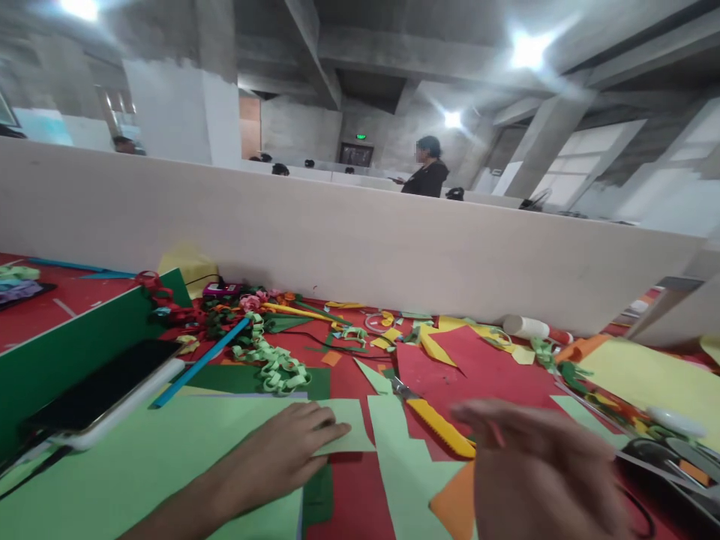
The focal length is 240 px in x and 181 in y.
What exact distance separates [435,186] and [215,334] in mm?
2042

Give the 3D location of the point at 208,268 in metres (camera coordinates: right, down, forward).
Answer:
(-0.416, -0.005, 0.623)

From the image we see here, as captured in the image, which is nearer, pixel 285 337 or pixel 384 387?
pixel 384 387

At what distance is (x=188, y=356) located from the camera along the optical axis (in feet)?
1.441

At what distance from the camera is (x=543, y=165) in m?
4.005

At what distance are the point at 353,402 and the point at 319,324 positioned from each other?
222 millimetres

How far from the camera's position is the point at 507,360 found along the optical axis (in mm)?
572

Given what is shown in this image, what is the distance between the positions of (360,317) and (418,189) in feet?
5.705

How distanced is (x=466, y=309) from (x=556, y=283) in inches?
9.36

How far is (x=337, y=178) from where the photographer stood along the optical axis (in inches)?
117.99

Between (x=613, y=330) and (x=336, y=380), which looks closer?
(x=336, y=380)

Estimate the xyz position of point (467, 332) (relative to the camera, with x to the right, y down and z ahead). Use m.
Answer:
(0.282, 0.217, 0.641)

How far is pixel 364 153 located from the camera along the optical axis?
5432 millimetres

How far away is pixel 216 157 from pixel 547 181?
202.14 inches

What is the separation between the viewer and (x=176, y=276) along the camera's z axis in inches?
19.51

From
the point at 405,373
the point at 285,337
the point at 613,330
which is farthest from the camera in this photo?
the point at 613,330

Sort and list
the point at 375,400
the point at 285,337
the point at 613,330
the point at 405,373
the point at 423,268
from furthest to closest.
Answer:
the point at 613,330
the point at 423,268
the point at 285,337
the point at 405,373
the point at 375,400

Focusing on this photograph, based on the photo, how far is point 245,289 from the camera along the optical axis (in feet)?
1.961

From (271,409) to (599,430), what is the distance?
57.6 centimetres

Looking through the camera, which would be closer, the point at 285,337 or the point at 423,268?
the point at 285,337

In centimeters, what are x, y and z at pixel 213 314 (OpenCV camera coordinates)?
(-32.0, 12.6, 49.7)

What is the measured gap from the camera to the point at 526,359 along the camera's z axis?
0.594 meters

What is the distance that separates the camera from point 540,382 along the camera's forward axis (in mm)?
526
